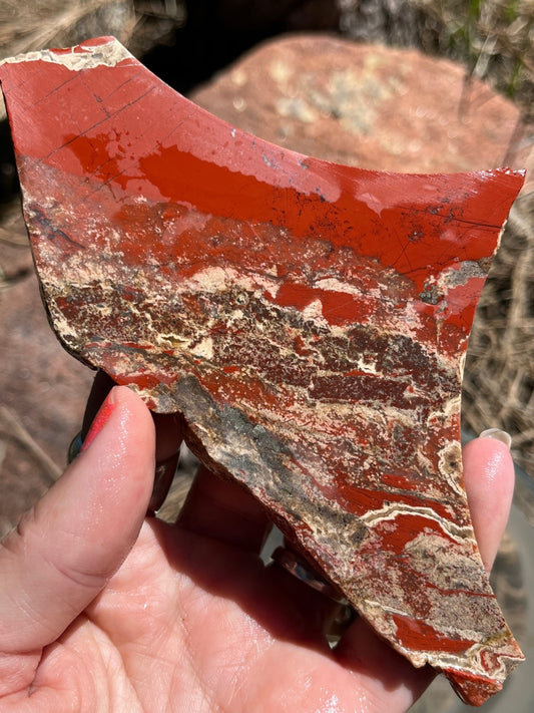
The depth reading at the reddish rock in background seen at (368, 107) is 55 centimeters.
